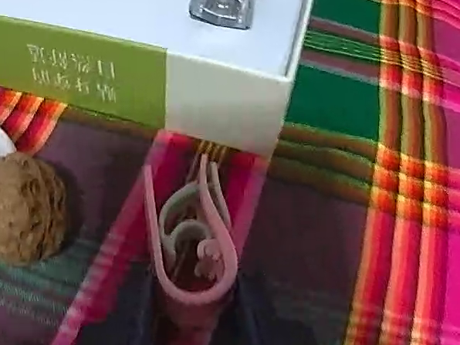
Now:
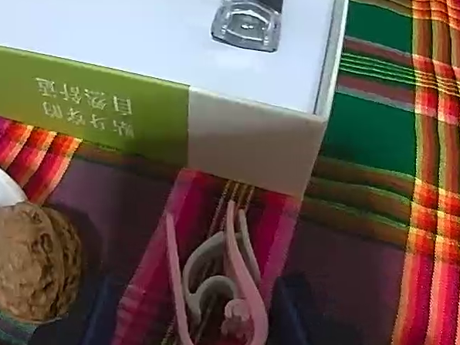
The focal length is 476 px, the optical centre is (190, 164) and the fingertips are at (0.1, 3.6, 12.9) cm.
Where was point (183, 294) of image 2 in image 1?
[159, 235]
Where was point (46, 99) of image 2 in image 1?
[35, 64]
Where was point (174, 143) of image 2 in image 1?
[152, 105]
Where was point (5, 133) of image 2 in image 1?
out of view
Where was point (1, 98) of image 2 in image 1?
out of view
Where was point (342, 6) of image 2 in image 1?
out of view
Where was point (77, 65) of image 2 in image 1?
[66, 32]
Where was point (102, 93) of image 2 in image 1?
[87, 58]
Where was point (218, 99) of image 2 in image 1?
[193, 61]
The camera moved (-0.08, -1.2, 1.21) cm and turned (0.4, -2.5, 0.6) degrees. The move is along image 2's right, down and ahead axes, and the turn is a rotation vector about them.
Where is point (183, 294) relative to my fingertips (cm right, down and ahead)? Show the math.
Same point in image 1: (159, 235)
Lens distortion: small
Corrected for the turn = (159, 235) rotated by (-0.4, 2.5, -0.6) degrees = (181, 238)
Shift in y = 238 - 294 = -56 px
Pixels from centre = 238 - 164 = 74 px
Depth = (focal length · move down - pixels from centre · move ahead) / shift = (476 · (-1.2) - 74 · 1.21) / (-56) = (-571.2 - 89.54) / (-56) = -660.74 / (-56) = 11.8 cm
Right of the camera = (x - centre x) · depth / focal length = (183 - 190) · 11.8 / 476 = -0.2 cm
Down from the camera = (y - centre y) · depth / focal length = (294 - 164) · 11.8 / 476 = 3.2 cm
Offset = (right, down, depth) - fingertips = (-0.2, 3.2, 11.8) - (0.1, 3.6, 12.9) = (-0.3, -0.4, -1.1) cm
Between the fingers? yes
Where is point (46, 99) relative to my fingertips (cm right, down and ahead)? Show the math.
Same point in image 1: (35, 64)
Lens distortion: too large to triangulate
Depth ≈ 14.8 cm
Right of the camera = (x - centre x) · depth / focal length = (46 - 190) · 14.8 / 476 = -4.5 cm
Down from the camera = (y - centre y) · depth / focal length = (99 - 164) · 14.8 / 476 = -2.0 cm
Offset = (right, down, depth) - fingertips = (-4.5, -2.0, 14.8) - (0.1, 3.6, 12.9) = (-4.6, -5.6, 1.9) cm
Between the fingers? no
